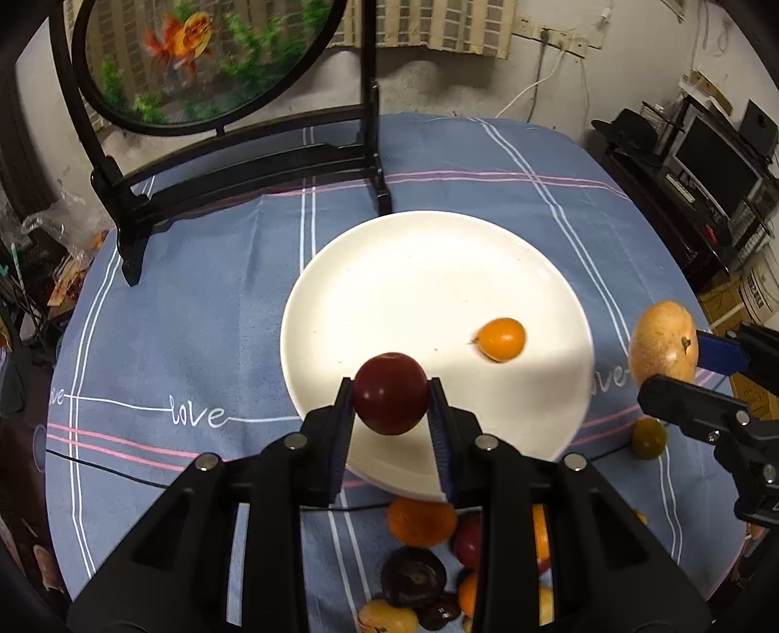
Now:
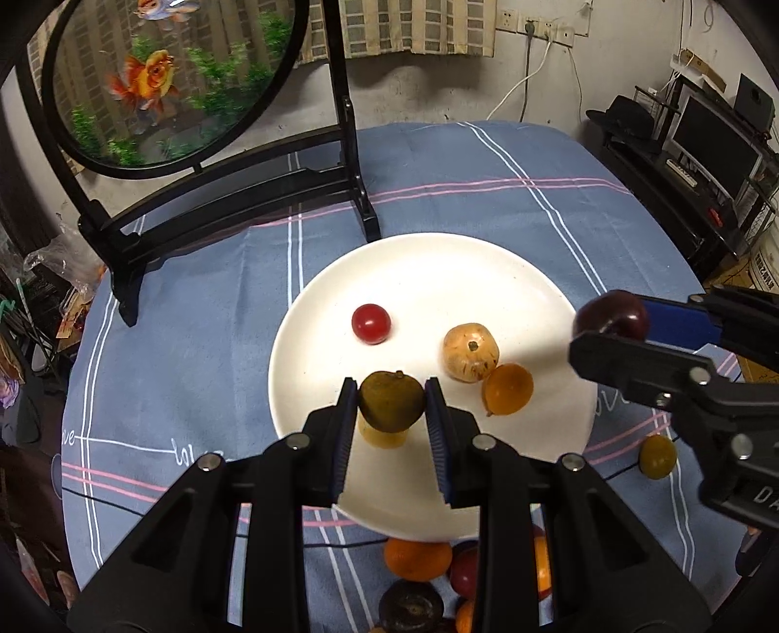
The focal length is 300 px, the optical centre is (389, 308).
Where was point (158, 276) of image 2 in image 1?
[164, 238]
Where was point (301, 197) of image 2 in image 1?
[316, 171]
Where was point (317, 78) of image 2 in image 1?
[332, 64]
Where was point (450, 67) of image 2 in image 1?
[463, 66]
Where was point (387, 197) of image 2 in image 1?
[399, 178]
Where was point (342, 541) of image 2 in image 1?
[344, 503]
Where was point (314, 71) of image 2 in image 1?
[330, 57]
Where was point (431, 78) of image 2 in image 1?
[443, 74]
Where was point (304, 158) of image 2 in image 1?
[318, 135]
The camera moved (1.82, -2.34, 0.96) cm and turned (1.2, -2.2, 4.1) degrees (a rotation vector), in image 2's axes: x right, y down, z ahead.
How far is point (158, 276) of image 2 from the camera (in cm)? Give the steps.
Match in image 1: (164, 238)
Lens distortion: too large to triangulate
Estimated depth ≈ 31.7 cm
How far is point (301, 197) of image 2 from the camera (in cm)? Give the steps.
Match in image 1: (316, 171)
Lens distortion: too large to triangulate
Estimated depth ≈ 33.0 cm
